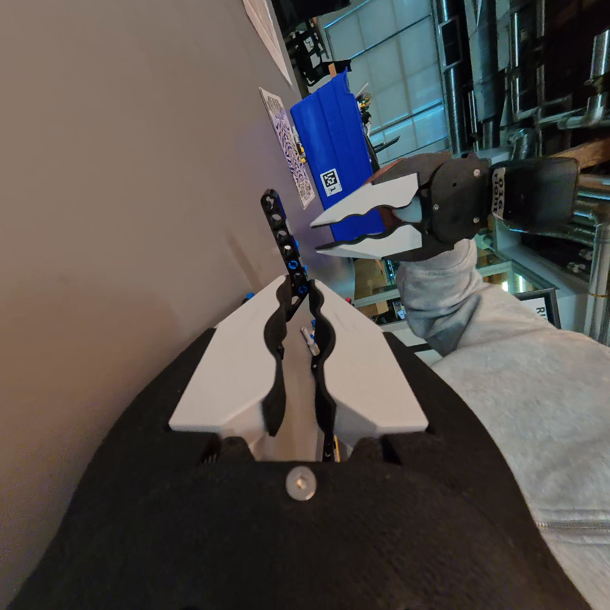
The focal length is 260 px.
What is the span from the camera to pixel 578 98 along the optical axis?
279.5cm

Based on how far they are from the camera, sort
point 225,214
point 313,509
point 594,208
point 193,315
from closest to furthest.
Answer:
point 313,509
point 193,315
point 225,214
point 594,208

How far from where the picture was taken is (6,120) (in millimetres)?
73

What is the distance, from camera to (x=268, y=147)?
0.930 feet

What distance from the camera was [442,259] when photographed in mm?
355

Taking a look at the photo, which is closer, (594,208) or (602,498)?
(602,498)

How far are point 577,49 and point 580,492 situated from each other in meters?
4.561

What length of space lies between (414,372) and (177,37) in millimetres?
239

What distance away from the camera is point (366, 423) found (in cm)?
6.5

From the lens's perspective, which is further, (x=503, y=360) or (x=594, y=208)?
(x=594, y=208)

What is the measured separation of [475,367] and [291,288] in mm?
331

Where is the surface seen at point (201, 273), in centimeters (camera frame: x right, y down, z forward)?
(-5.3, -1.6, 13.3)

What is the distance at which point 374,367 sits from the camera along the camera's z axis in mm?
80

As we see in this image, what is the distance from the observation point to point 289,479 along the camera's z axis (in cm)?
5.1

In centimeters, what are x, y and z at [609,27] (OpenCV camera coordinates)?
(216.0, -196.6, 183.9)

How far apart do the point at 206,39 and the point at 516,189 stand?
26.1 cm

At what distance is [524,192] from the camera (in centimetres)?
17.3

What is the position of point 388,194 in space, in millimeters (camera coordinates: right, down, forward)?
(75, -99, 233)

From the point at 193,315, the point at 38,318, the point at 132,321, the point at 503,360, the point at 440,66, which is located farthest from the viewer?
the point at 440,66

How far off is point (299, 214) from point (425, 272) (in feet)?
0.670

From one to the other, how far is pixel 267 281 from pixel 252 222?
0.048 metres

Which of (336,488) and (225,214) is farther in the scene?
(225,214)

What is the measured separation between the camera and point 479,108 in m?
4.208
